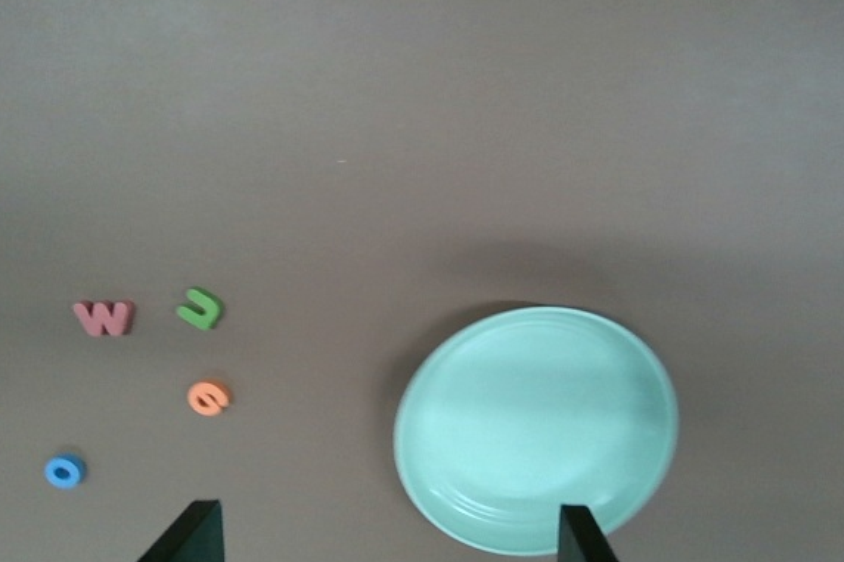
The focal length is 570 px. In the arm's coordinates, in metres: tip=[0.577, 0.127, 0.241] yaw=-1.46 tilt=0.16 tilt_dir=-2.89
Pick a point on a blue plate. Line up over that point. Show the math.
Blue plate: pixel (542, 409)
Where the gripper would land: (405, 300)
Gap right in the picture ≈ 0.098 m
Gap up in the picture ≈ -0.083 m
Picture right, in the arm's axes = (cos(yaw), sin(yaw)) = (cos(-1.46), sin(-1.46)) = (0.111, -0.994)
Picture up, in the arm's axes = (-sin(yaw), cos(yaw)) = (0.994, 0.111)
Move = gap right · picture right + gap up · picture up = 0.098 · (0.111, -0.994) + (-0.083) · (0.994, 0.111) = (-0.072, -0.107) m
New position = tip + move = (0.577, 0.127) + (-0.072, -0.107) = (0.505, 0.020) m
Length of the move = √((-0.072)² + (-0.107)²) = 0.129 m
Lined up before the move (within 0.02 m)? 0.129 ≥ 0.02, so no
